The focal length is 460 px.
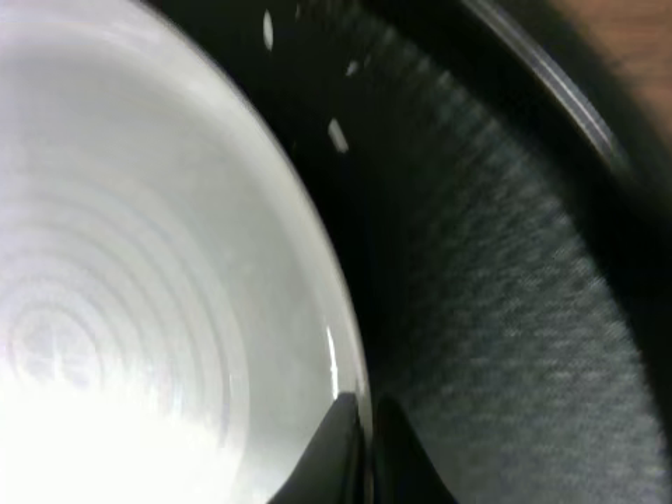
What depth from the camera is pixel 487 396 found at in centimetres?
10.0

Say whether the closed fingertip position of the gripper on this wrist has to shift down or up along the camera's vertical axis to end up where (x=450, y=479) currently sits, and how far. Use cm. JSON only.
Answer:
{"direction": "down", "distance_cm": 1.9}

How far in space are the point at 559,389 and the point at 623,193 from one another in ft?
0.142

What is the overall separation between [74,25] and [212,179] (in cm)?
5.1

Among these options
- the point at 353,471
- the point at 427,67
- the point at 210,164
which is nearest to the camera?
the point at 353,471

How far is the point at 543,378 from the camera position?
96 millimetres

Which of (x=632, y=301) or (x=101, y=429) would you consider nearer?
(x=632, y=301)

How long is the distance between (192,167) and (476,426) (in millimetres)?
91

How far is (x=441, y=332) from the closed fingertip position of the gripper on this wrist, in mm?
26

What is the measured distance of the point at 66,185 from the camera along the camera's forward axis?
12.3 cm

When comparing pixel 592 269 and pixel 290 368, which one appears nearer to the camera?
pixel 592 269

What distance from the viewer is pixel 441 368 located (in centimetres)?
10.2

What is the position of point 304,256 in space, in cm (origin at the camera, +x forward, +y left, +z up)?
(10.9, 0.7, -0.1)

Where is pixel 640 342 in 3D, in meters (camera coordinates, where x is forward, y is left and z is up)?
(0.088, -0.061, -0.018)

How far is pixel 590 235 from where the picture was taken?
8.7cm

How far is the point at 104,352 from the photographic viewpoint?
12.6 centimetres

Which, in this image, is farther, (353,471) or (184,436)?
(184,436)

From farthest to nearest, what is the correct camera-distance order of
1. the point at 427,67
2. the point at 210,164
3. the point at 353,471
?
the point at 210,164 > the point at 427,67 > the point at 353,471

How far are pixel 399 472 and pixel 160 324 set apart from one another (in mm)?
81

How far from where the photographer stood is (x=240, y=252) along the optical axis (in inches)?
4.43

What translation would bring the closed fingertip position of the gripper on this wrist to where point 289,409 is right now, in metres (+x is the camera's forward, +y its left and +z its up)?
(0.019, 0.016, -0.004)

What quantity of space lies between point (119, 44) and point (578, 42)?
0.104m

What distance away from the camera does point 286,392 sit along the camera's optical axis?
113mm

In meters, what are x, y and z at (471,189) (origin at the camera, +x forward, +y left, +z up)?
(0.094, -0.028, 0.013)

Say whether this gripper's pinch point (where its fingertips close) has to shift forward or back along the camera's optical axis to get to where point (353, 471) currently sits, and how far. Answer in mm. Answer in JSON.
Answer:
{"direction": "back", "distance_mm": 27}

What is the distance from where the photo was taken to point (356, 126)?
0.099 m

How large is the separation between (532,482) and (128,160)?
0.406ft
